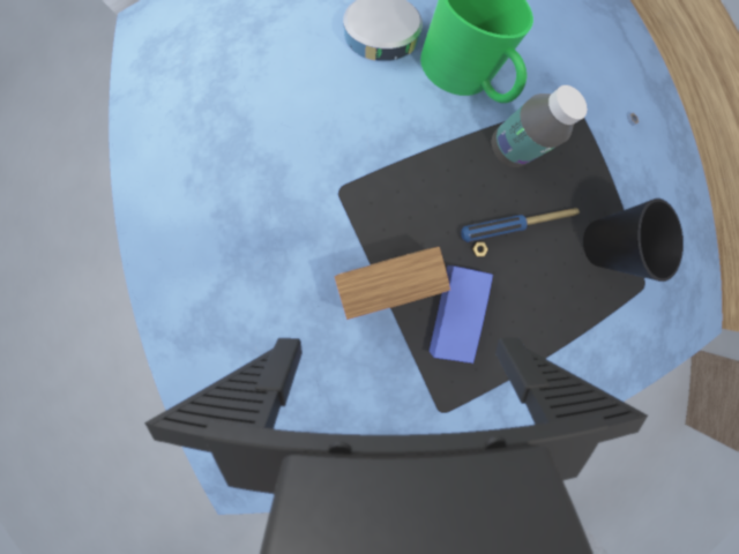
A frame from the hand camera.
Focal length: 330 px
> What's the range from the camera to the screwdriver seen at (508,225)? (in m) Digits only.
0.308
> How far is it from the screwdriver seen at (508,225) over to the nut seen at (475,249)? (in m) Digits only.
0.042
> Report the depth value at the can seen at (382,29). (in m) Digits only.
0.277
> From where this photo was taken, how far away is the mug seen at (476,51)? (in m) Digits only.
0.232
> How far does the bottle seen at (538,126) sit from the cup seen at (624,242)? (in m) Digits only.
0.136
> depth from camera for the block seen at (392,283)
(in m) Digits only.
0.269
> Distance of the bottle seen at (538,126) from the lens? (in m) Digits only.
0.232
